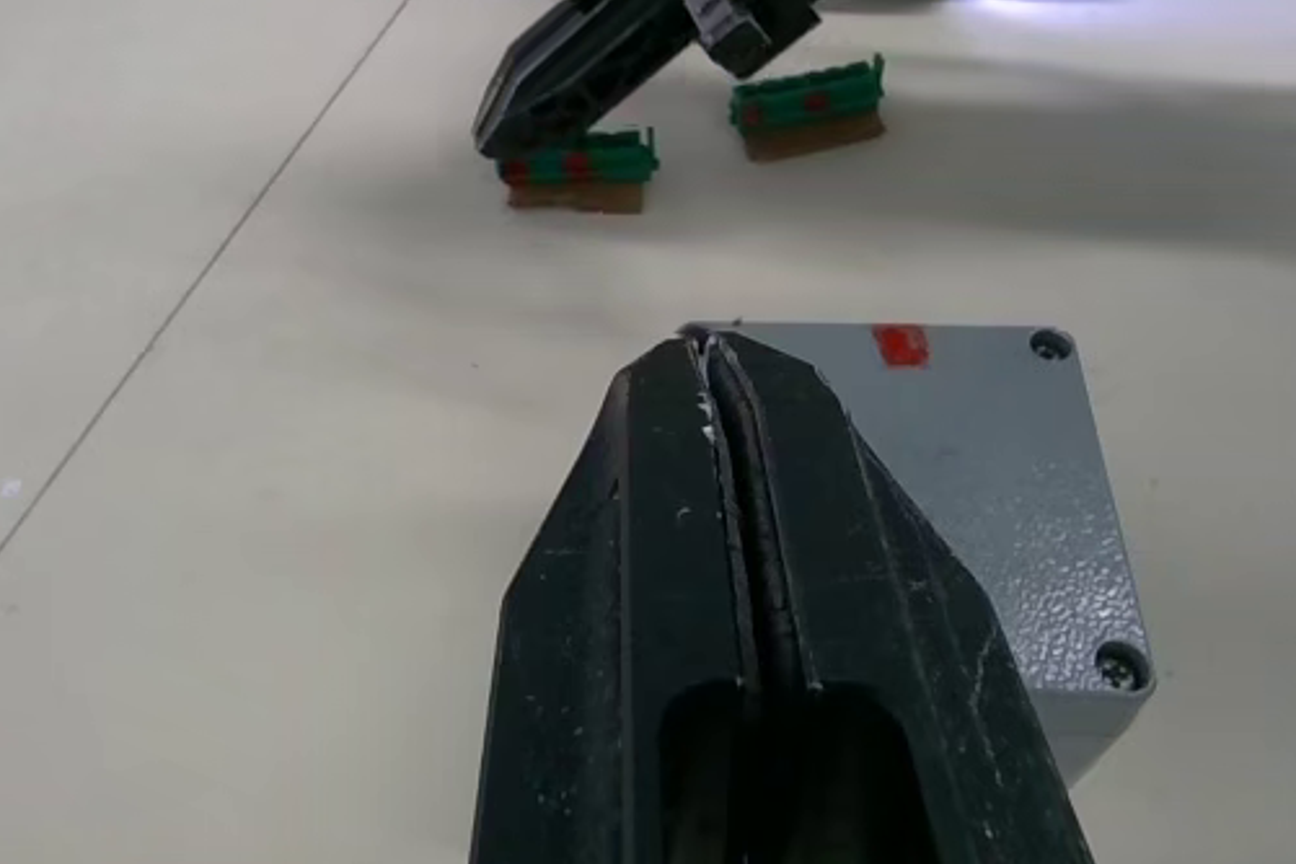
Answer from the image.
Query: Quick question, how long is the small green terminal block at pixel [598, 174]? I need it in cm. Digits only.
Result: 4.6
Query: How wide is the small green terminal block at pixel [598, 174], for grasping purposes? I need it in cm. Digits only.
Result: 2.0
